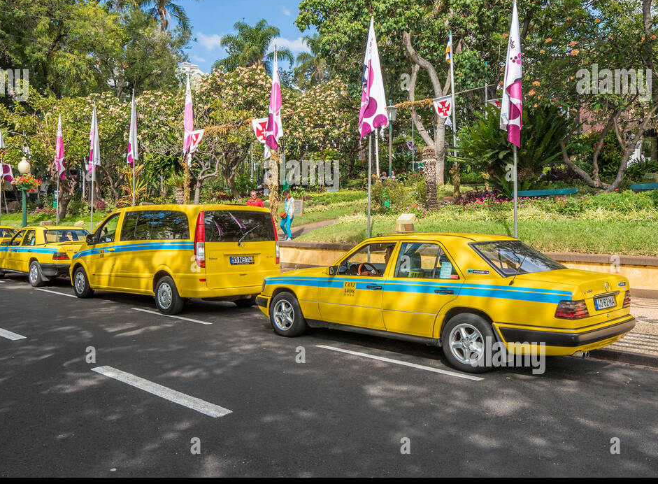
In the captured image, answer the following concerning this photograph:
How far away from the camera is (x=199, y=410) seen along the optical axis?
509 centimetres

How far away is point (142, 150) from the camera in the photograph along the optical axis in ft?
97.2

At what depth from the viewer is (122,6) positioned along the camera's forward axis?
44.9 metres

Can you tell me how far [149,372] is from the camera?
6.32 m

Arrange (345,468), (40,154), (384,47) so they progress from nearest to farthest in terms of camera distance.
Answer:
(345,468)
(384,47)
(40,154)

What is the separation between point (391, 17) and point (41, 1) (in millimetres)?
27221

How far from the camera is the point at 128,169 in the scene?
31327 mm

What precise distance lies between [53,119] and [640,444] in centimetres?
3545

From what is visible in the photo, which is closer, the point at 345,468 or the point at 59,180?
the point at 345,468

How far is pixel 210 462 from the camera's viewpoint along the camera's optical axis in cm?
403

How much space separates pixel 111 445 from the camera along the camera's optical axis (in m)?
4.31

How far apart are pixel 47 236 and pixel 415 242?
11.3 meters

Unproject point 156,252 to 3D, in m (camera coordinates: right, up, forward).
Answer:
(-3.18, -0.19, 10.19)

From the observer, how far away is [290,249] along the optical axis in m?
17.4

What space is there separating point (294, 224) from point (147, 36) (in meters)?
27.3

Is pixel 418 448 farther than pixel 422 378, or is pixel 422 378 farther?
pixel 422 378

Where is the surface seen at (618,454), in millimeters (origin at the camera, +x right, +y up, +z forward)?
(2111, -1549, 4317)

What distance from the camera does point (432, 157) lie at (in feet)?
61.9

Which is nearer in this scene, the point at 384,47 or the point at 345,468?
the point at 345,468

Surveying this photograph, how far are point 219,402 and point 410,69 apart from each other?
2870cm

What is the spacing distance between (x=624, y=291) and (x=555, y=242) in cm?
610

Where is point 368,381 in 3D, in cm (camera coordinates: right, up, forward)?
(42, -148, 609)

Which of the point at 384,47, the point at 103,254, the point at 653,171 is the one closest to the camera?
the point at 103,254
